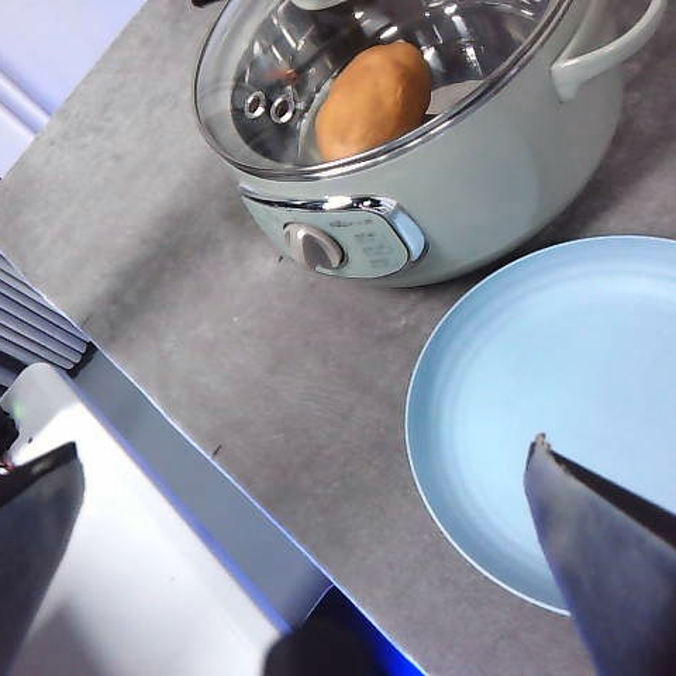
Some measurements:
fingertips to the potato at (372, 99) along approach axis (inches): 11.6
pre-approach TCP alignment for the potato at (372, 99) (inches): right: 1.6 and up: 2.6
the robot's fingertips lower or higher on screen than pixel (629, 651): higher
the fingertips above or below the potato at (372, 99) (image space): below
